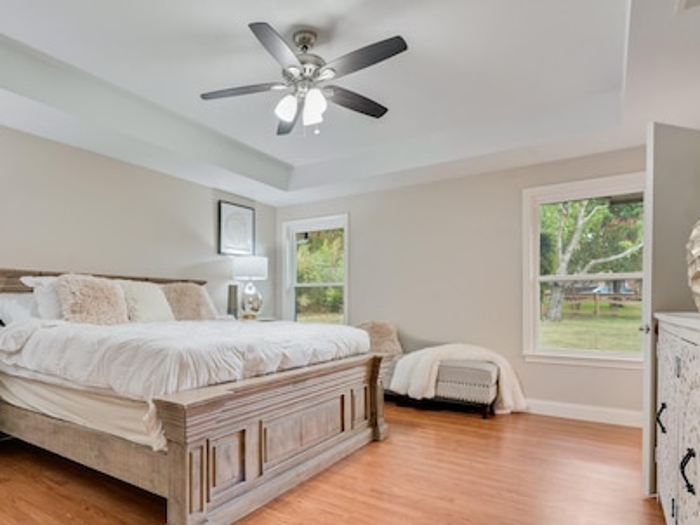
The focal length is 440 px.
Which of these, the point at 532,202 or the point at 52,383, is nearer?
the point at 52,383

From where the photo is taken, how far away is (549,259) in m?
4.66

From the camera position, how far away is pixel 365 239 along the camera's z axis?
5.53 meters

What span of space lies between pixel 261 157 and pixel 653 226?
3.59 meters

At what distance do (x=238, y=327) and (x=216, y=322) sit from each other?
665mm

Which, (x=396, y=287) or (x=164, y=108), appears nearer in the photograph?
(x=164, y=108)

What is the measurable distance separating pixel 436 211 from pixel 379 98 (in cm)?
173

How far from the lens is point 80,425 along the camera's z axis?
2169 mm

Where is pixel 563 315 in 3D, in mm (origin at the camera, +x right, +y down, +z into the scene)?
(1958, 531, 4578)

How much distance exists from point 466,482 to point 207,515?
1.56 metres

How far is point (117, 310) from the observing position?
309 cm

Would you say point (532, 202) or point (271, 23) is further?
point (532, 202)

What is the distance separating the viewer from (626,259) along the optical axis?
4405 millimetres

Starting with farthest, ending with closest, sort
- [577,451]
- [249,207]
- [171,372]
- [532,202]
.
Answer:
[249,207] → [532,202] → [577,451] → [171,372]

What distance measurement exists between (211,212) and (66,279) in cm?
229

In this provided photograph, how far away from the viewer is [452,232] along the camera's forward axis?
5.04 m

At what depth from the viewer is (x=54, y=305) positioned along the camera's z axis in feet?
9.33

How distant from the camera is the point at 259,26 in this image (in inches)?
86.7

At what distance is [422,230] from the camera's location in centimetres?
520

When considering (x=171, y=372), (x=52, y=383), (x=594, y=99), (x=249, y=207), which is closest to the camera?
(x=171, y=372)

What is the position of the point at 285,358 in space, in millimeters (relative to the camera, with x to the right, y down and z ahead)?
(-390, 567, 2525)

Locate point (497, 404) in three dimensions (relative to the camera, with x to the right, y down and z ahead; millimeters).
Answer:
(1345, 1357, 4385)

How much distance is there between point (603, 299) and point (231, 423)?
148 inches
